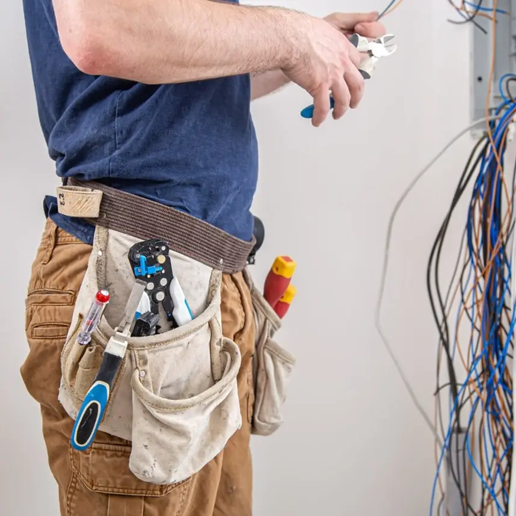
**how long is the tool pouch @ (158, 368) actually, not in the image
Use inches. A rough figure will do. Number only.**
13

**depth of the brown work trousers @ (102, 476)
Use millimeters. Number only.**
1166

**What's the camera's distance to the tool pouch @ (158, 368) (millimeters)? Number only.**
1149

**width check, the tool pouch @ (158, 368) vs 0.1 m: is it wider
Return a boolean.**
true

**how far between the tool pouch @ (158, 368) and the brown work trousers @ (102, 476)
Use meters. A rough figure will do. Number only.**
0.15

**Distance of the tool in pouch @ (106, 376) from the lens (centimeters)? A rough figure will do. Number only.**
111

